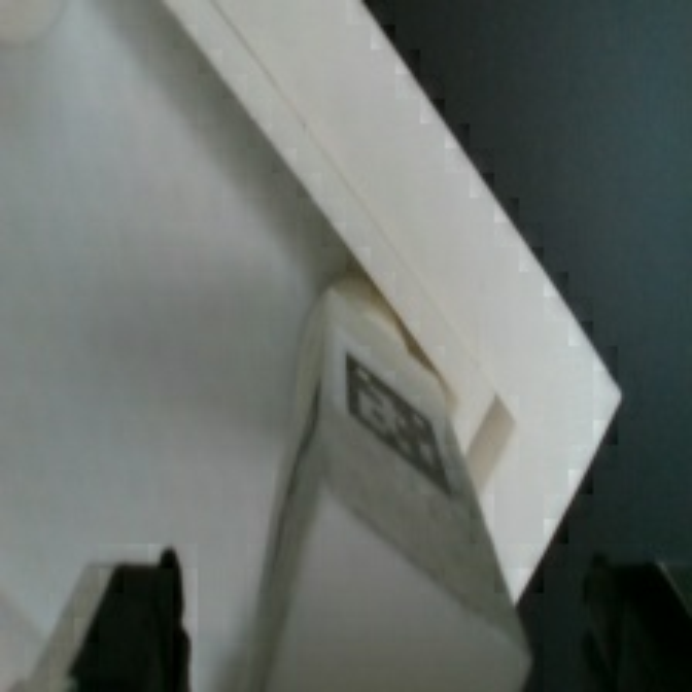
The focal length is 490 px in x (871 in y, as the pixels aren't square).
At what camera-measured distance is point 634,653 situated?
72mm

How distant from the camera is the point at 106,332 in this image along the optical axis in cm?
14.5

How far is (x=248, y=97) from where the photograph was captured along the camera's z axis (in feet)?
0.370

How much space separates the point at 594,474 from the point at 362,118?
10.4 centimetres

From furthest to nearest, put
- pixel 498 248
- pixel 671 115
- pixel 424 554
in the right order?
pixel 671 115, pixel 498 248, pixel 424 554

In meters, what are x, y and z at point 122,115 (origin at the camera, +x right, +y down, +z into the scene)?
(-0.064, -0.035, 0.137)

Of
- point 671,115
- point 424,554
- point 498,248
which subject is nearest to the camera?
point 424,554

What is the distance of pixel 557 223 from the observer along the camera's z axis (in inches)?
5.80

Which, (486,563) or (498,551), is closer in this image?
(486,563)

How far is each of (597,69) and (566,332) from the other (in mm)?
49

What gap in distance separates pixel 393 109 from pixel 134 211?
7.8cm

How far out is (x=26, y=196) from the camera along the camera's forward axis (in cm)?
13.8

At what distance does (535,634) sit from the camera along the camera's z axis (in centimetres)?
16.8

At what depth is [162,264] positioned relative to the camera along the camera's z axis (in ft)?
0.469

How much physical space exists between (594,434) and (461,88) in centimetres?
6.4

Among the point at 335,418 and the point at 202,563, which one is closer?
the point at 335,418

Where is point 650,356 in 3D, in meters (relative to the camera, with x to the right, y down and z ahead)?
(0.094, 0.003, 0.154)

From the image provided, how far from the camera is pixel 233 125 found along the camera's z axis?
138 millimetres

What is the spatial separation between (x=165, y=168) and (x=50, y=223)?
34 millimetres

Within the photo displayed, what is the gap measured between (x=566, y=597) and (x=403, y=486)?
0.119 meters

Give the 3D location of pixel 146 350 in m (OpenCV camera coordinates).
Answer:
(-0.061, 0.002, 0.146)

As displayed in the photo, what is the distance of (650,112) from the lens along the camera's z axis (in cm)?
14.3
